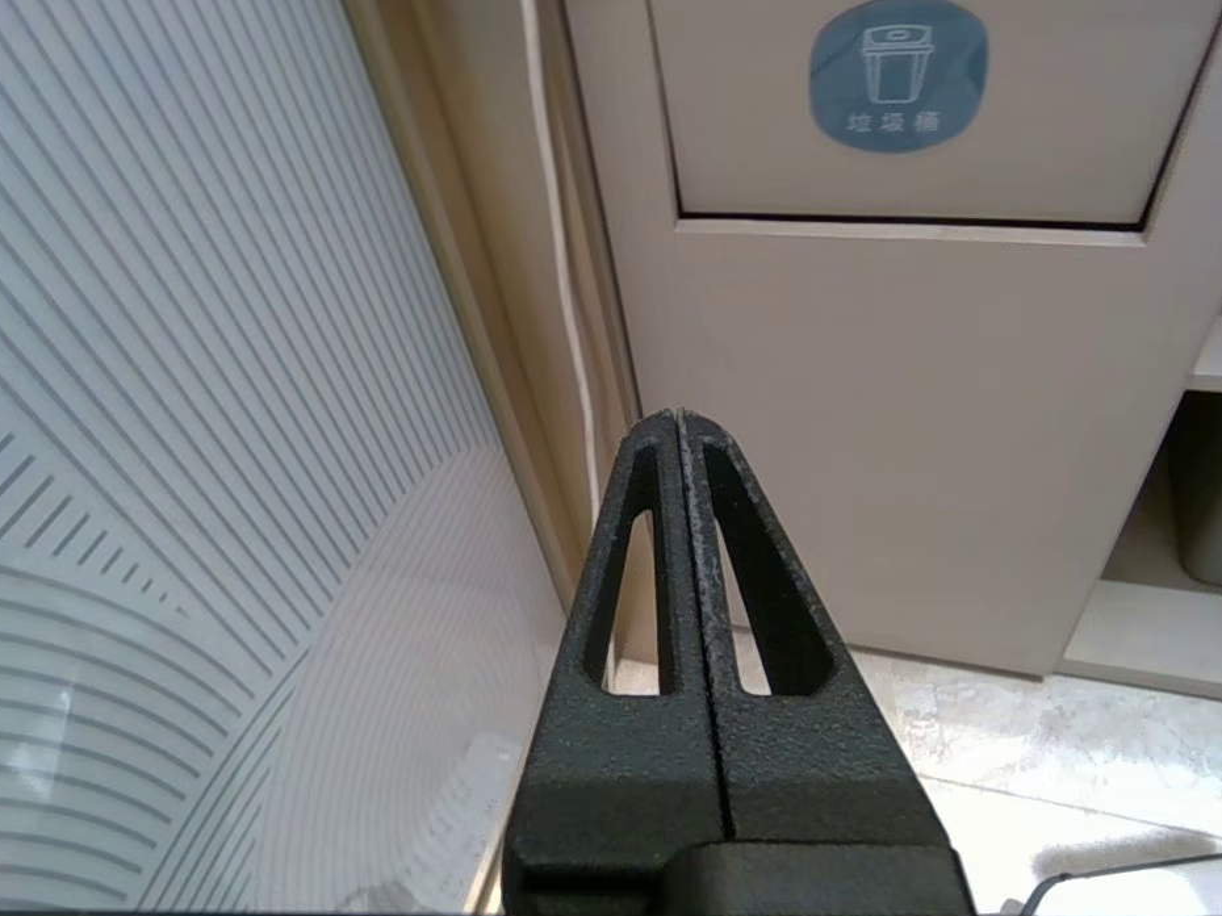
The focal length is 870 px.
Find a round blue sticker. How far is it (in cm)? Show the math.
Position in the image: (900, 46)
Endpoints: (810, 73), (986, 73)
Size in the image = 986 − 810 = 176 px
Physical size ≈ 9.9 cm
Distance from the camera = focal length × physical size / size in the image = 870 × 9.9 / 176 = 48.9 cm
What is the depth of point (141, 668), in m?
0.375
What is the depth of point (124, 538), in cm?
35.7
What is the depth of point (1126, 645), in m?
0.913
